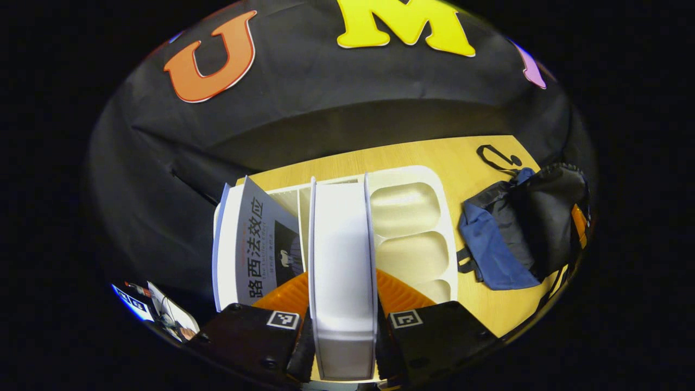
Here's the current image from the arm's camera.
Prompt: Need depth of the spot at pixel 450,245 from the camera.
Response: 0.168m

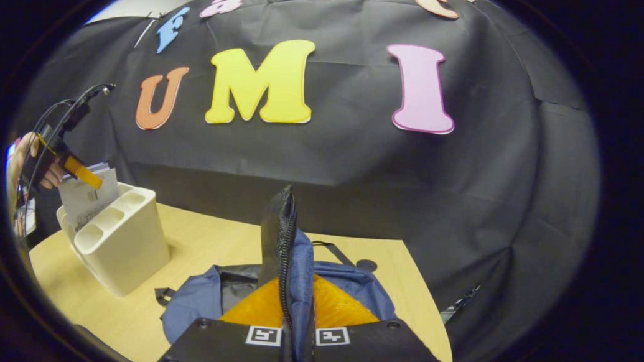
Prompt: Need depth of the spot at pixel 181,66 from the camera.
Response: 0.498m

